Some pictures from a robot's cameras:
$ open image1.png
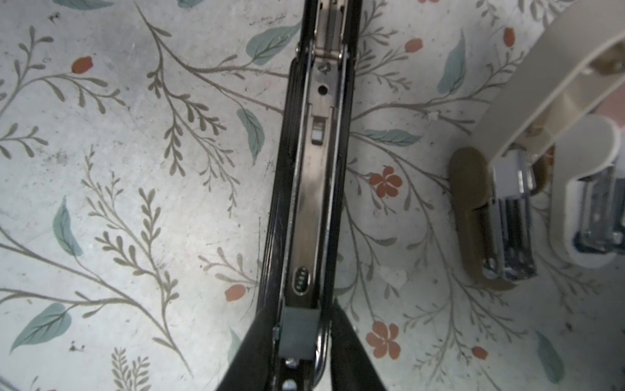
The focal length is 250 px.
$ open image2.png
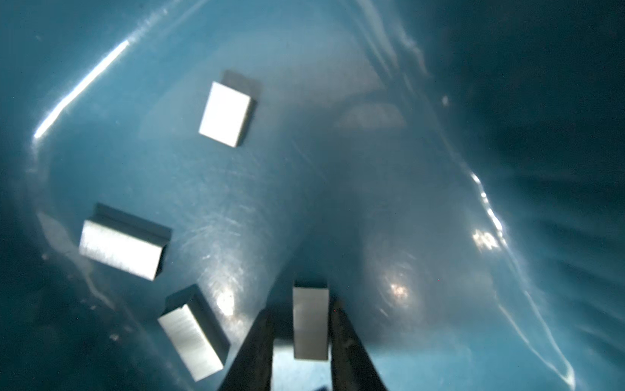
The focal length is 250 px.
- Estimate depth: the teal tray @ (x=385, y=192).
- Roughly 89 millimetres.
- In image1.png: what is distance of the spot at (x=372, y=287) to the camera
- Around 133 millimetres.
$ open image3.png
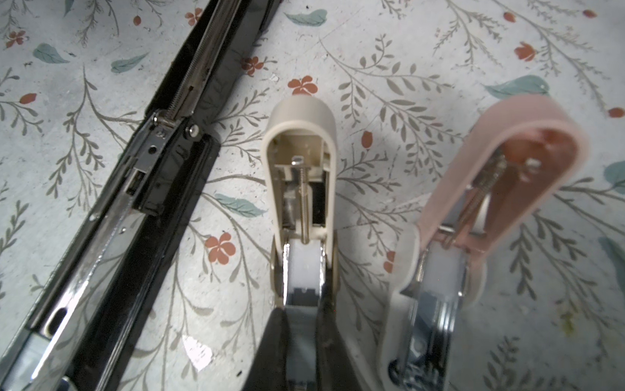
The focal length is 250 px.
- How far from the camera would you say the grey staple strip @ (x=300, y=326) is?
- 92 millimetres, roughly.
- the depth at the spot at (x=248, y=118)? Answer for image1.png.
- Approximately 126 millimetres.
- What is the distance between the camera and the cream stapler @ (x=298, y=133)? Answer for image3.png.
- 72 millimetres, roughly.
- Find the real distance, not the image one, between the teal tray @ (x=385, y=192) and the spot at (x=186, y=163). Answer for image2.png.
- They're about 68 millimetres apart.
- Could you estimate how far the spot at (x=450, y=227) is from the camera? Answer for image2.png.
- Estimated at 94 millimetres.
